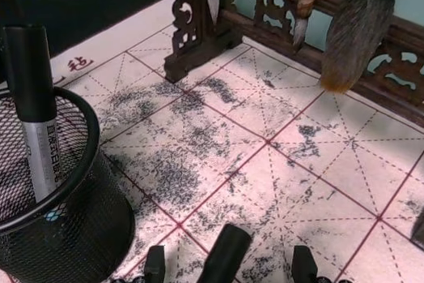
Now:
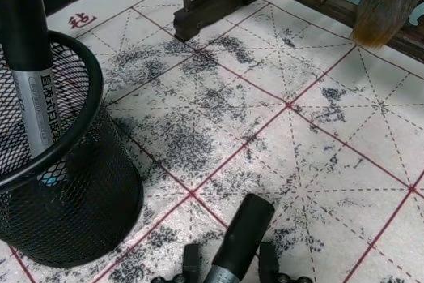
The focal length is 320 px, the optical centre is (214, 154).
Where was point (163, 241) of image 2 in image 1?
hidden
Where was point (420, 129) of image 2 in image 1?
[386, 162]
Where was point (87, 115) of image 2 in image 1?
[87, 160]
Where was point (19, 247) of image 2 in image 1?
[19, 278]
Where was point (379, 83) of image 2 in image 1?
[350, 121]
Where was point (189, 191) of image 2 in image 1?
[177, 223]
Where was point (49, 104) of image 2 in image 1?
[53, 149]
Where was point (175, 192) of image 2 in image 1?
[164, 224]
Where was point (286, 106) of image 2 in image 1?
[266, 143]
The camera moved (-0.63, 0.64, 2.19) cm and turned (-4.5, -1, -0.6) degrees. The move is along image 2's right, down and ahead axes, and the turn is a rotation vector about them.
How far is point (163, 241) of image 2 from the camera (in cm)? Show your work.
Match in image 1: hidden, so can't triangulate
Estimated depth: about 18.7 cm
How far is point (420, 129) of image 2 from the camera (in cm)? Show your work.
Match in image 1: (386, 162)
Lens distortion: small
Without the rotation = (386, 162) rotated by (4.5, 1, 0.6) degrees = (393, 139)
Shift in x = 393 - 420 = -27 px
Pixels from centre = 393 - 214 = 179 px
Depth = (focal length * move right - pixels from centre * move ahead) / shift = (320 * (-0.63) - 179 * 2.19) / (-27) = (-201.6 - 392.01) / (-27) = -593.61 / (-27) = 22.0 cm
